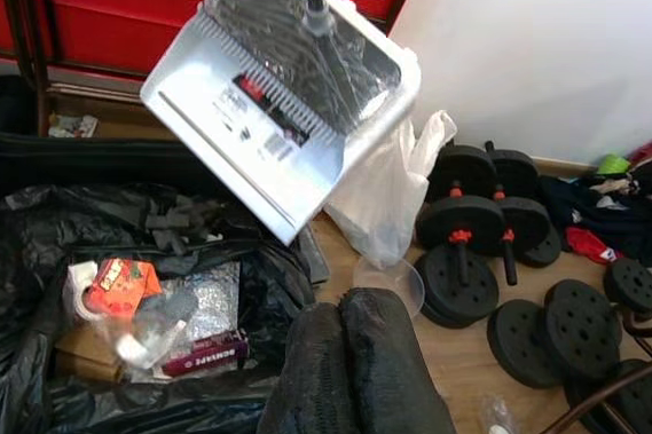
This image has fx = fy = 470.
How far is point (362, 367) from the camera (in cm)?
7.1
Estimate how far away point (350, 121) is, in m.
0.509
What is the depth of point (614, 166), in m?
1.474
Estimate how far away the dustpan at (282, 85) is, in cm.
54.8
